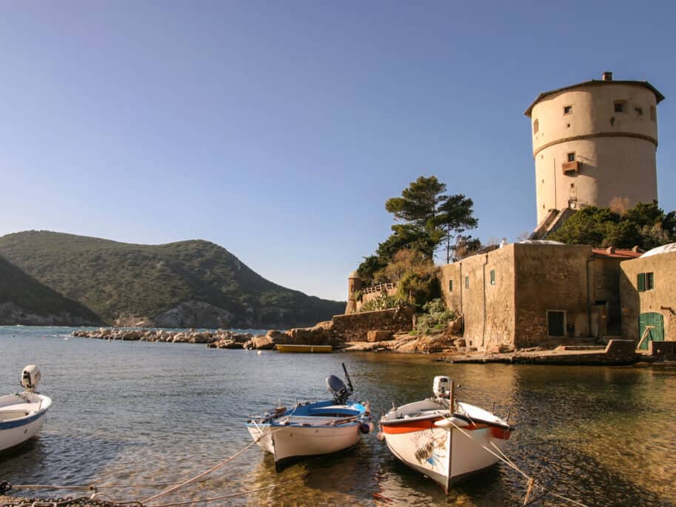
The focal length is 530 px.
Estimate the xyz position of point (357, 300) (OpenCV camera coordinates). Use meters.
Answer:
(1.91, 4.64, 52.18)

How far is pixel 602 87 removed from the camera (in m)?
39.9

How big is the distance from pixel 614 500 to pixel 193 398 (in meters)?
12.2

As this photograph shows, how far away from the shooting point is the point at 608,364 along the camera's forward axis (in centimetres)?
2354

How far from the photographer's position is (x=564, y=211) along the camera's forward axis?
39.9 m

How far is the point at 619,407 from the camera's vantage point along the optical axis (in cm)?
1369

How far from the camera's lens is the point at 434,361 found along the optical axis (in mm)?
26559

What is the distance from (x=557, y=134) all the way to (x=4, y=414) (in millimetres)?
41462

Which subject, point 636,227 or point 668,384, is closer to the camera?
point 668,384

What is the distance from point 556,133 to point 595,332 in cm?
2070

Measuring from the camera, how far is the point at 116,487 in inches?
308

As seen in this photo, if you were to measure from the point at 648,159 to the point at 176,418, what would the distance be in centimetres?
4111

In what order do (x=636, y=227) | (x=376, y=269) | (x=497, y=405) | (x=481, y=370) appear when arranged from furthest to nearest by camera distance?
(x=376, y=269), (x=636, y=227), (x=481, y=370), (x=497, y=405)

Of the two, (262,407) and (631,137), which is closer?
(262,407)

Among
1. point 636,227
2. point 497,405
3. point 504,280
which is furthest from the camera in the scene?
point 636,227

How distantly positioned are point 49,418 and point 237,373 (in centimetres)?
1176

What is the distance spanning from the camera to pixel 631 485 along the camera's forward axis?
7817 mm

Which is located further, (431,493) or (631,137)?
(631,137)

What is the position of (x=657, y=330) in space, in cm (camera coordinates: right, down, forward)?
(1467, 355, 2433)

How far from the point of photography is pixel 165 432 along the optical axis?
11416 millimetres

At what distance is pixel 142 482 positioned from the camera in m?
8.07

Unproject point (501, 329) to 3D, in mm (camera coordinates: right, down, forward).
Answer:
(8721, 4031, 28105)

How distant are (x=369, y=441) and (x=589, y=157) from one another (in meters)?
36.8
